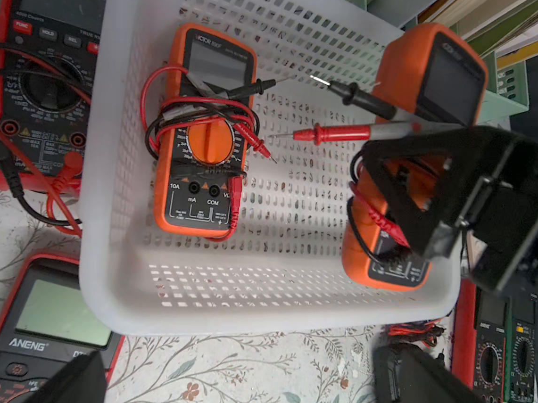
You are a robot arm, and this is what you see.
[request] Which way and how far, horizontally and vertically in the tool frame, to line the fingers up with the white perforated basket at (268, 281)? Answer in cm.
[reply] You'd move 2 centimeters right and 12 centimeters down.
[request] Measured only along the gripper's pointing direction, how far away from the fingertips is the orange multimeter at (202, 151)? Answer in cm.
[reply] Approximately 20 centimeters.
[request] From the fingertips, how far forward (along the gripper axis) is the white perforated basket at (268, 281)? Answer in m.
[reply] Approx. 0.16 meters.
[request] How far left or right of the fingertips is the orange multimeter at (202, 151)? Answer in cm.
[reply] It comes to 4 centimeters left.
